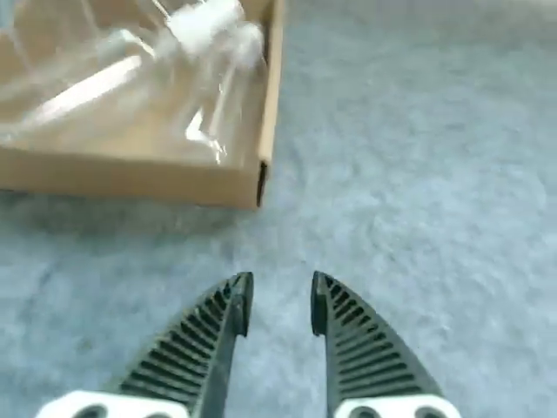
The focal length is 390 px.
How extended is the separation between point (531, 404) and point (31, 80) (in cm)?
31.4

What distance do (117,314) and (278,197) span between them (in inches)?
3.82

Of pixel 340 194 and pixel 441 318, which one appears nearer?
pixel 441 318

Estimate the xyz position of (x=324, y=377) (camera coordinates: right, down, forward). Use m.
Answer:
(0.015, 0.071, 0.166)

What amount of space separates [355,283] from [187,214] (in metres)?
0.092

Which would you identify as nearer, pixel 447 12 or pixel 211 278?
pixel 211 278

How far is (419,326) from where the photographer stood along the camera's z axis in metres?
0.182

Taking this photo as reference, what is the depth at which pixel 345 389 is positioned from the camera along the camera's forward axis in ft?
0.266

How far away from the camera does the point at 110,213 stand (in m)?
0.199

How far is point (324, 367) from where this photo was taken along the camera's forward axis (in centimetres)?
16.8

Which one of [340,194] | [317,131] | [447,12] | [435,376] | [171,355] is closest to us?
[171,355]

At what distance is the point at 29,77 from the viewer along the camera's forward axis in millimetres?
235

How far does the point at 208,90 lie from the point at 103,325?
6.10 inches

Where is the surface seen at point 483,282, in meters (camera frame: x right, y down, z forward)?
(0.098, 0.037, 0.198)

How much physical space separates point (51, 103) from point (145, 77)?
5.7cm

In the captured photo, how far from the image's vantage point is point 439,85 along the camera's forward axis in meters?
0.285

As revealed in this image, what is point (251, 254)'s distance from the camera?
0.194m

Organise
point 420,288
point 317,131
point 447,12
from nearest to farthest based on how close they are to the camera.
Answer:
point 420,288 → point 317,131 → point 447,12

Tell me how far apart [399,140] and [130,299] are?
0.179 meters

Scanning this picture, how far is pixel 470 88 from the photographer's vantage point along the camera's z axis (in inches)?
11.31

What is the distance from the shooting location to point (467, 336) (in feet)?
0.597

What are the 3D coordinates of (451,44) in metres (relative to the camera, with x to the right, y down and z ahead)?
(0.131, -0.132, 0.317)
